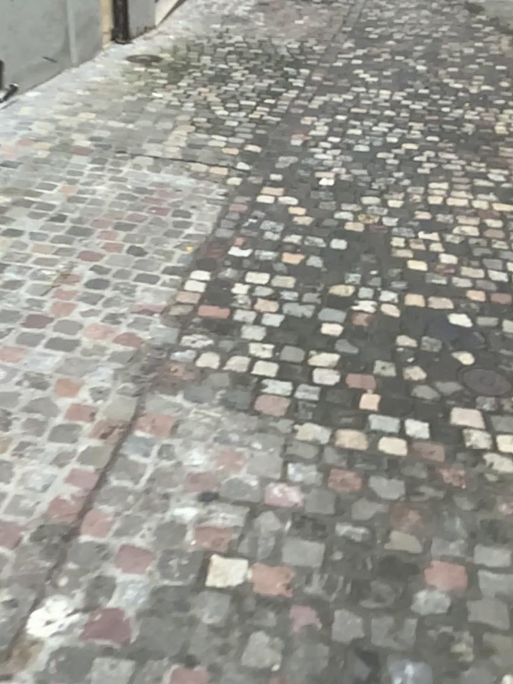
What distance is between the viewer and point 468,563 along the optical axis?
2.33 m

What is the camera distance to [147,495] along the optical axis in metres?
2.47

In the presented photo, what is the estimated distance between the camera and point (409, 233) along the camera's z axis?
4018mm

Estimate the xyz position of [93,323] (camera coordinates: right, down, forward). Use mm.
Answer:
(-543, -61, 3188)

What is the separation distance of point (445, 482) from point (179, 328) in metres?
1.06

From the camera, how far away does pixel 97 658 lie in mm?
2019

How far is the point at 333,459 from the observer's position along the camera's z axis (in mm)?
2655

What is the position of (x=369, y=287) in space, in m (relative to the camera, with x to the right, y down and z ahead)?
(0.42, -0.20, 3.57)

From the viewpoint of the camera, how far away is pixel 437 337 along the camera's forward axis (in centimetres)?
329

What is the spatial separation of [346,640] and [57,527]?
74cm

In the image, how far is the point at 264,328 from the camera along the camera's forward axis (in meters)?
3.26

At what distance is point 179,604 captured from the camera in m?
2.16

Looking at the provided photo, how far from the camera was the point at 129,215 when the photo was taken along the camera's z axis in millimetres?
3994

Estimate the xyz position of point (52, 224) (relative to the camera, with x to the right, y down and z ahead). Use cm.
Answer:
(-83, -48, 385)
